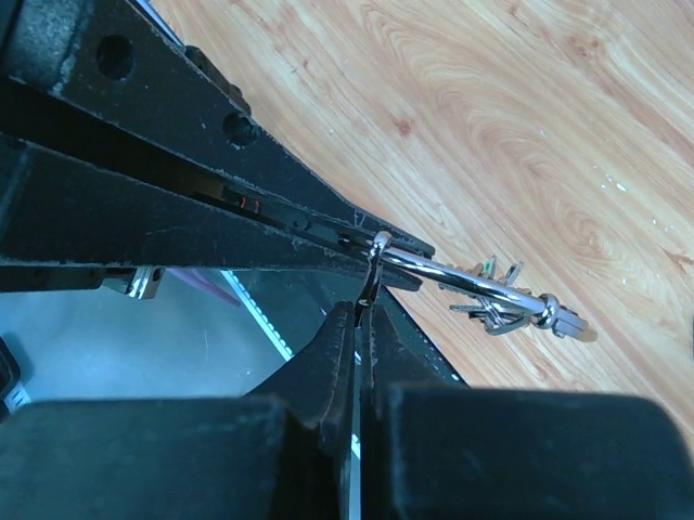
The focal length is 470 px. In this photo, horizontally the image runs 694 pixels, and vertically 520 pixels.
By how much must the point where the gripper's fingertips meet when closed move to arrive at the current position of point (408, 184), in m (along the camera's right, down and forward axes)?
(0.062, -0.090, 0.299)

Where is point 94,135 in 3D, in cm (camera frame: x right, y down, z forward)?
(-4.9, -2.4, 9.1)

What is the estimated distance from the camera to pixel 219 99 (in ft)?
0.339

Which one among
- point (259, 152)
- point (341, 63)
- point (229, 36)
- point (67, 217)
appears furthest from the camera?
point (229, 36)

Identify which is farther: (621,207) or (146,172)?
(621,207)

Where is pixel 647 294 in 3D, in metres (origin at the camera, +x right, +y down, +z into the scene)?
(0.249, 0.028, 0.377)

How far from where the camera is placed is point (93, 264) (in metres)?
0.093

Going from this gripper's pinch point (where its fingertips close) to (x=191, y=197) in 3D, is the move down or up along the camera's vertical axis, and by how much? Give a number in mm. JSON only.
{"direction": "up", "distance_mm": 32}

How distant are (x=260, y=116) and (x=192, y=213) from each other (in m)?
0.429

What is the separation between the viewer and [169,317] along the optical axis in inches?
21.27

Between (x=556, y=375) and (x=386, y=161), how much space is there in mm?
250

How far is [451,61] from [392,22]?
0.075 metres

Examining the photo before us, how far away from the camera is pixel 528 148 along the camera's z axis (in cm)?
41.0

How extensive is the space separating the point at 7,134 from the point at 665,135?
17.35 inches

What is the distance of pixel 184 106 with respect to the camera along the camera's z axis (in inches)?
3.83

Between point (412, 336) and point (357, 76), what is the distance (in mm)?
264

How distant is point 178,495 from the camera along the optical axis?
30mm

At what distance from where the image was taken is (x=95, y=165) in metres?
0.086

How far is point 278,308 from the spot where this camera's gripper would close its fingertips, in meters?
0.349

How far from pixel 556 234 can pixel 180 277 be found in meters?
0.397

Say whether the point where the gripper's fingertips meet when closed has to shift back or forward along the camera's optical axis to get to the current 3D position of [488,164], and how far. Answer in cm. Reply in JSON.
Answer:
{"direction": "forward", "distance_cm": 27.2}

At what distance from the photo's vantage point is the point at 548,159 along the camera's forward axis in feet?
1.325

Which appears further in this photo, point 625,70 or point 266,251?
point 625,70

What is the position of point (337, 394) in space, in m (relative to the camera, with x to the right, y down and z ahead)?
(-0.001, 0.022, 0.077)

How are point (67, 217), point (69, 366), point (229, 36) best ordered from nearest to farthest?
point (67, 217)
point (229, 36)
point (69, 366)

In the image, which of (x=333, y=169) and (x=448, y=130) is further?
(x=333, y=169)

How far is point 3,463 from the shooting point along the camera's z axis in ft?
0.105
